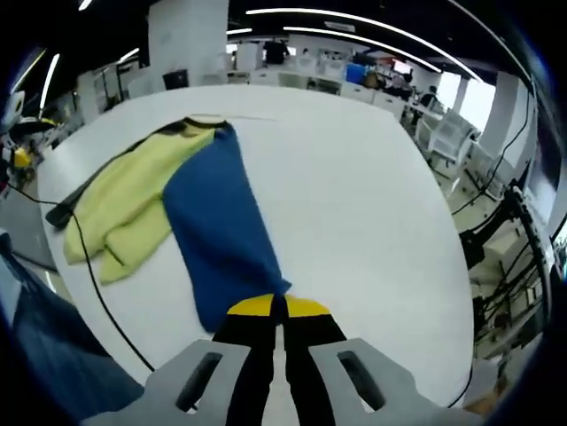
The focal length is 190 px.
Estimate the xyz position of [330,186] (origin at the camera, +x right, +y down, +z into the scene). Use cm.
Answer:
(7.7, -4.2, 28.2)

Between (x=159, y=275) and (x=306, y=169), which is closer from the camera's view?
(x=159, y=275)

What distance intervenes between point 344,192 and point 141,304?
1.005 feet

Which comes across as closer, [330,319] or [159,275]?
[330,319]

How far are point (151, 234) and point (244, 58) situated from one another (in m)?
2.630

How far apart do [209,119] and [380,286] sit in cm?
56.7

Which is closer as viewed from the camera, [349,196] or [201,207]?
[201,207]

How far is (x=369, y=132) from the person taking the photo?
48.0cm

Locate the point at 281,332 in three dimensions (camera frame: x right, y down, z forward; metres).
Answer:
(0.001, 0.105, 0.144)

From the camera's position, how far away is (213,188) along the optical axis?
0.245 m

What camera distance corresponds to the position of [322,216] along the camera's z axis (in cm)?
23.9

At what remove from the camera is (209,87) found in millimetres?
931

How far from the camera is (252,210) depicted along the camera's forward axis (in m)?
0.227

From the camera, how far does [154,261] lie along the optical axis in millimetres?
176

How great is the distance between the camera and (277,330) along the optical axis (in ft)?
0.477

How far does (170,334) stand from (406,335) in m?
0.233

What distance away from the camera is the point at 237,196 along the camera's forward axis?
0.240 meters

